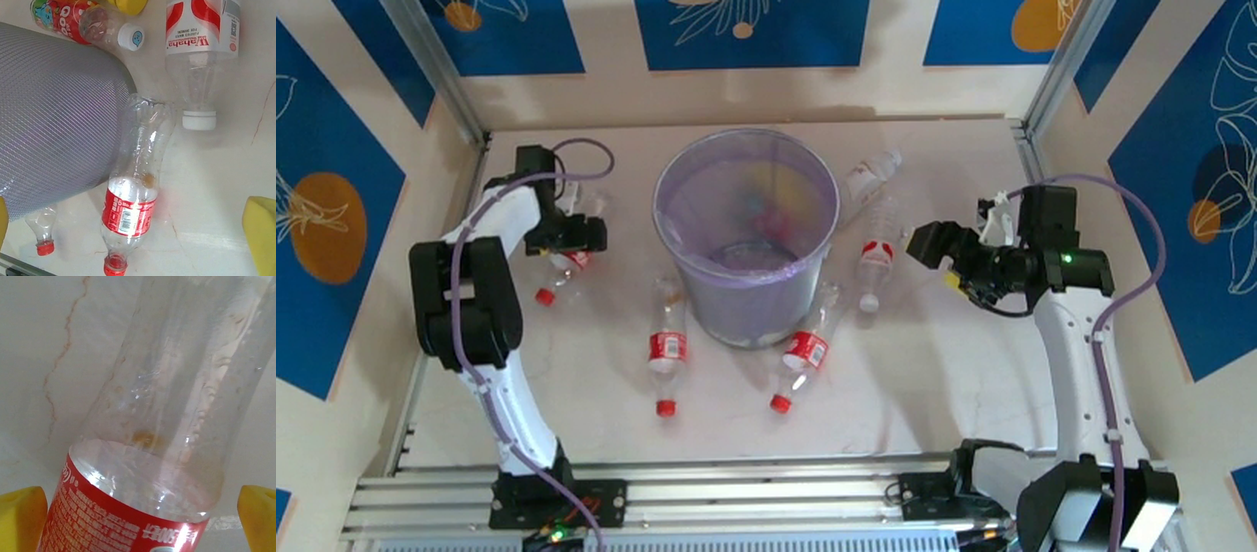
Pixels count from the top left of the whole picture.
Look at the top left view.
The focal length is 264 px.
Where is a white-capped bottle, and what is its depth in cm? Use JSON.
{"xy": [203, 29], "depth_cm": 22.5}
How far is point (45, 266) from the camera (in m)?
0.53
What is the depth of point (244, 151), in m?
0.26
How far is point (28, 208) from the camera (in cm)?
25.5
